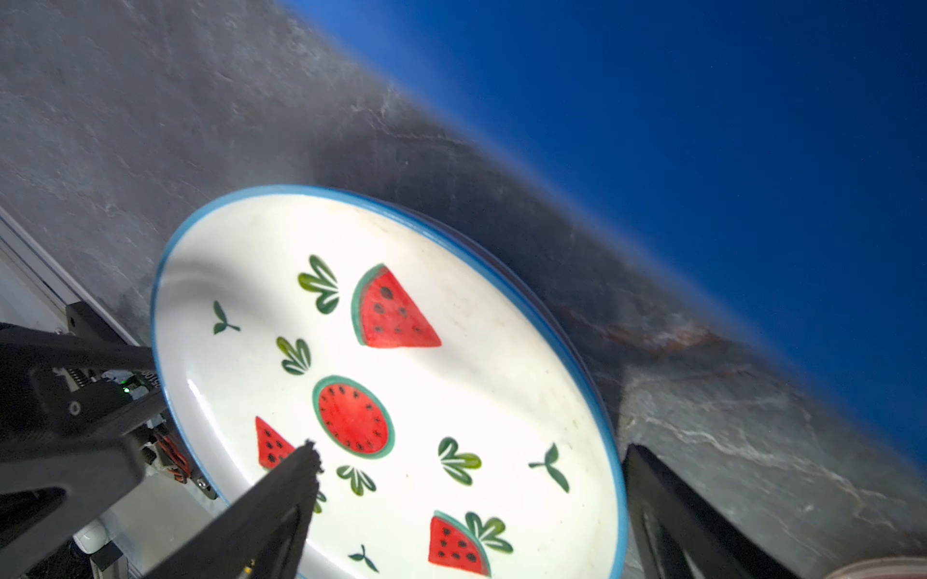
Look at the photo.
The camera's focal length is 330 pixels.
> Whether the cream floral plate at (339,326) is to the gripper's right. (yes/no)
no
> how much further does the gripper need to advance to be level with the cream floral plate
No need to be exact.
~4 cm
